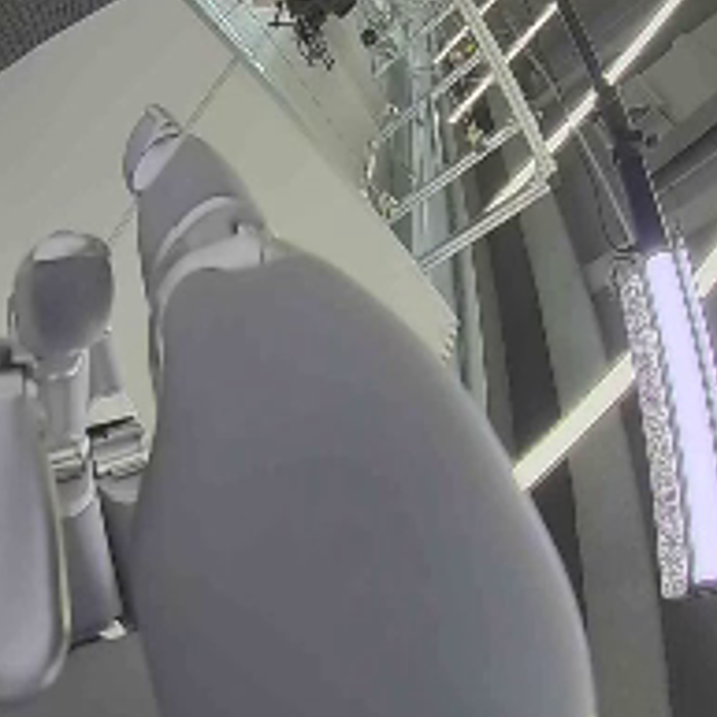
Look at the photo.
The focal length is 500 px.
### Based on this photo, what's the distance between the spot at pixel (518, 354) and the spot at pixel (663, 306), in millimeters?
2351 millimeters

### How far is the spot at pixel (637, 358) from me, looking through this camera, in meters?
0.669 meters

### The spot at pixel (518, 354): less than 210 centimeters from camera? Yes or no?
No

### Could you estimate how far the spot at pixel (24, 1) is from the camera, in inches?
10.3 inches

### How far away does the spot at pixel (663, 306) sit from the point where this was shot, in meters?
0.664 meters

